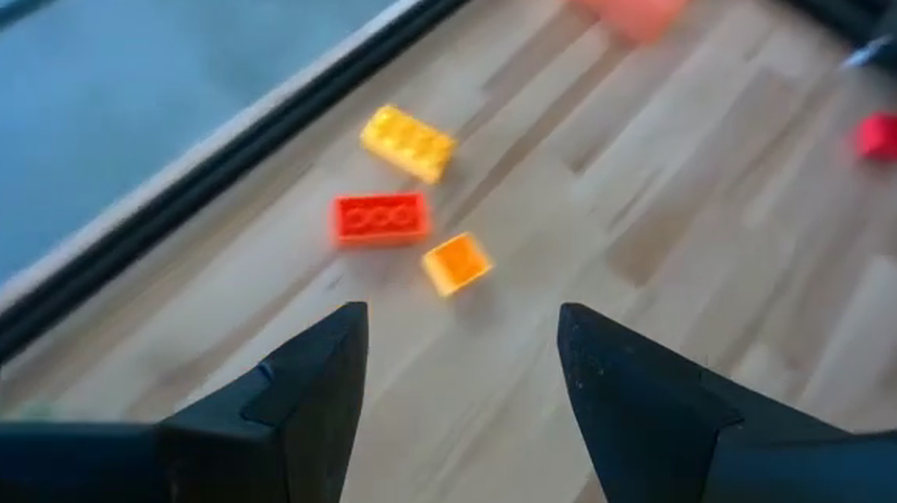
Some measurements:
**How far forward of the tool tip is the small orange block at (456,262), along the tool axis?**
It's 22.6 cm.

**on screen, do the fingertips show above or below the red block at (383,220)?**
In the image, the fingertips are below the red block at (383,220).

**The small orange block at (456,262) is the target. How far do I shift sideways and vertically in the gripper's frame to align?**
Move 1.0 cm to the right and 7.7 cm down.

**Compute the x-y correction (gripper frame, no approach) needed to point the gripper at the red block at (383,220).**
To line the gripper up with the red block at (383,220) in its own frame, it should move 4.2 cm to the left and 5.3 cm down.

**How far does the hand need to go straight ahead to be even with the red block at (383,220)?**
Close to 24.6 cm.

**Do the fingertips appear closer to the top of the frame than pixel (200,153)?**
No.

